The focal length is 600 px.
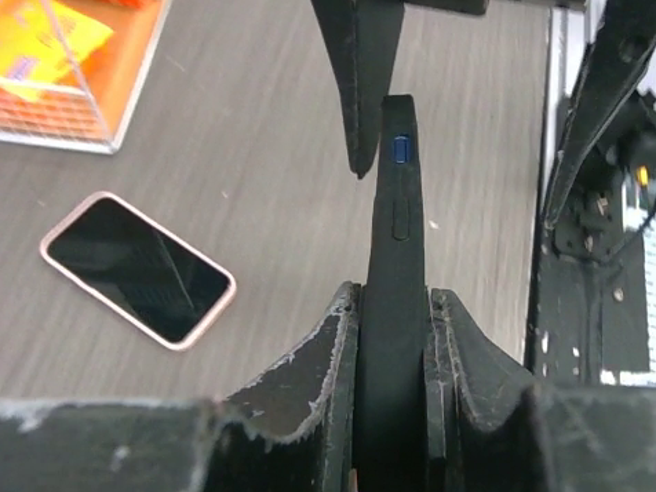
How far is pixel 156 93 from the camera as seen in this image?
0.611 m

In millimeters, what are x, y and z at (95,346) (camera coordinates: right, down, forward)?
(-179, 78, 496)

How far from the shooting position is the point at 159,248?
526mm

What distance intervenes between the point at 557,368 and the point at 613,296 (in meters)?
0.094

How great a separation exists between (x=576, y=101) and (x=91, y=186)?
0.467m

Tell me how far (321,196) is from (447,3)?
13.20 inches

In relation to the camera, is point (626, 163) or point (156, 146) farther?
point (156, 146)

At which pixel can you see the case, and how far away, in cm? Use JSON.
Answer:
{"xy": [396, 207], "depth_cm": 15.2}

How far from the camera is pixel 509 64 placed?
2.155 feet

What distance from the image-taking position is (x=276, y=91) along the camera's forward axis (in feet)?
2.034

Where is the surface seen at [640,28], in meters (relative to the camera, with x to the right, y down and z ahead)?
(0.094, -0.066, 0.165)

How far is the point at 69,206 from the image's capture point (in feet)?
1.807

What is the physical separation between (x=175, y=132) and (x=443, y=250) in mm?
279

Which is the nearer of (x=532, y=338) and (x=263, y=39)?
(x=532, y=338)

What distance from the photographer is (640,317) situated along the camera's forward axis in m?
0.519

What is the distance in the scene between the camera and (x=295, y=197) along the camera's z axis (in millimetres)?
564

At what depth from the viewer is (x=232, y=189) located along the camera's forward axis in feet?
1.855

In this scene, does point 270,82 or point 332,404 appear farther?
point 270,82
